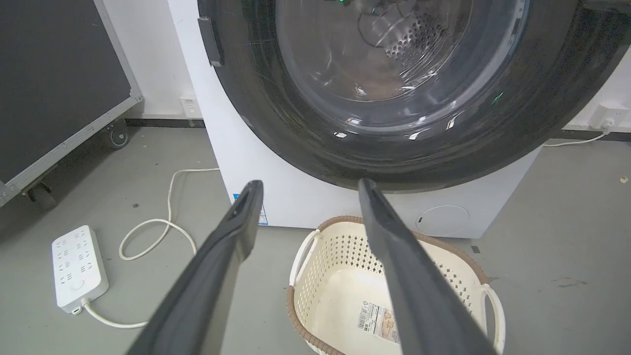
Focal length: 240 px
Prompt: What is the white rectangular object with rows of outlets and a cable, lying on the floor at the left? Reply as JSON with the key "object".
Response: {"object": "power strip"}

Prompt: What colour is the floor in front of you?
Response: The floor is grey.

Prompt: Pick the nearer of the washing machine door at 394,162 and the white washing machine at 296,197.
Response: Between the washing machine door at 394,162 and the white washing machine at 296,197, the one that comes first in depth is the washing machine door.

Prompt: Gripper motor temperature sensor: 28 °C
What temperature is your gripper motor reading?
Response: My gripper motor is reading 28 °C.

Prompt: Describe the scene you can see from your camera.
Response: A white front-loading appliance with a large round dark-rimmed door stands against a white wall. A cream basket with a brown rim sits on the floor in front of it, between the tips of my gripper fingers and beyond. To the left are a white power strip with its cable and a dark panel on wheels.

